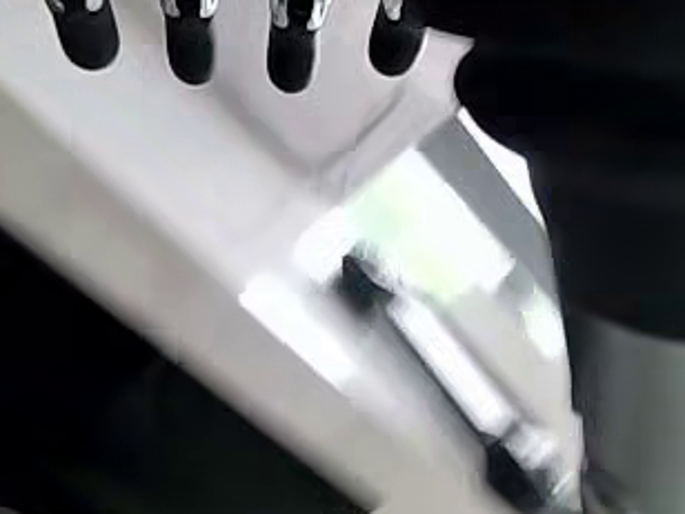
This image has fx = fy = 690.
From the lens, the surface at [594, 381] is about ten centimetres away.
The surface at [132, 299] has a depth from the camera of thirty-one centimetres.
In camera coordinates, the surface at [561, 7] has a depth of six centimetres.
